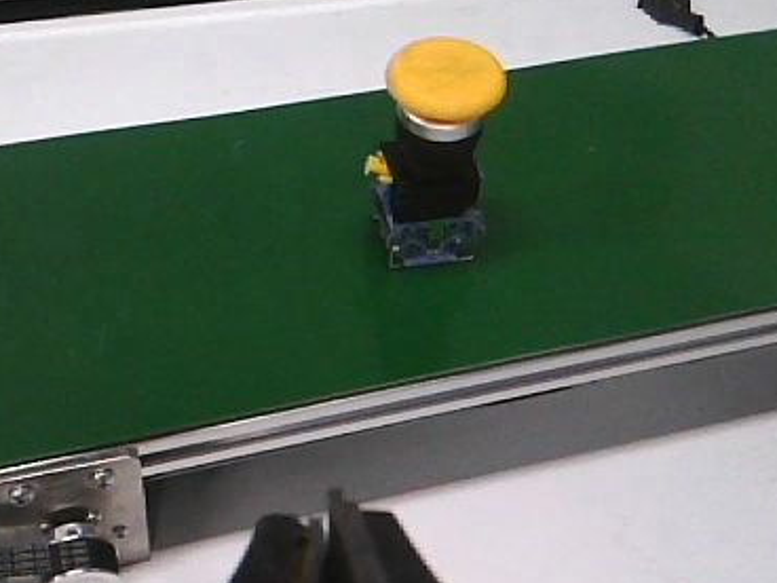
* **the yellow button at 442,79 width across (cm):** 3.8
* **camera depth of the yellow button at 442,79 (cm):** 33.3
